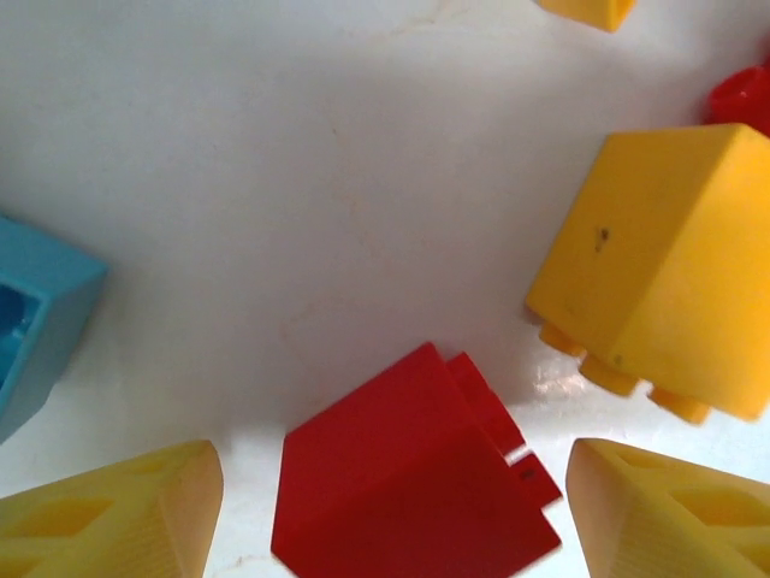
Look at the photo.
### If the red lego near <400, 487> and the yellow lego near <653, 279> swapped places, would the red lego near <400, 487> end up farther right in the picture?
Yes

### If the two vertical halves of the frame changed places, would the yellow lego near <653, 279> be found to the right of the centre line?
No

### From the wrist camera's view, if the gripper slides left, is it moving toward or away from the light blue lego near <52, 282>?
Toward

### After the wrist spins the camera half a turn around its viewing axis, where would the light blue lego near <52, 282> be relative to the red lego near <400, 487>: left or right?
Right

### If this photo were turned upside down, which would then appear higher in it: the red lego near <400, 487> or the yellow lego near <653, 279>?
The red lego

